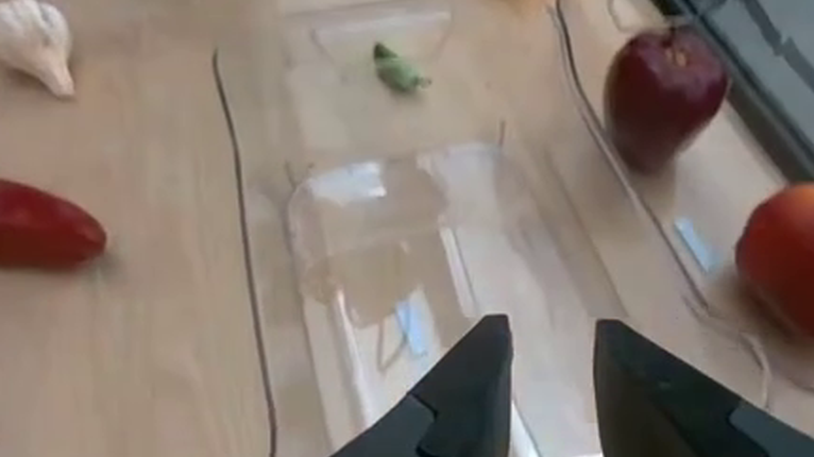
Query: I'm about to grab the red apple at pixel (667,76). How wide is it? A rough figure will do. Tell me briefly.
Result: About 72 millimetres, judging by the image.
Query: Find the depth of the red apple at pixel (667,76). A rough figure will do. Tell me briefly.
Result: 341 millimetres.
